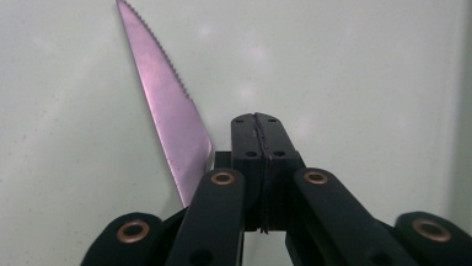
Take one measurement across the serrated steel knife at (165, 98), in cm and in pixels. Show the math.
Actual size ≈ 2.0 cm
Endpoints: (148, 104), (186, 91)
Apparent size = √((186 - 148)² + (104 - 91)²) = 40 px
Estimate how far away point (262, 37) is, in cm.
15.5
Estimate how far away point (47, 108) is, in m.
0.122
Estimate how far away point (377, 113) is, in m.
0.149
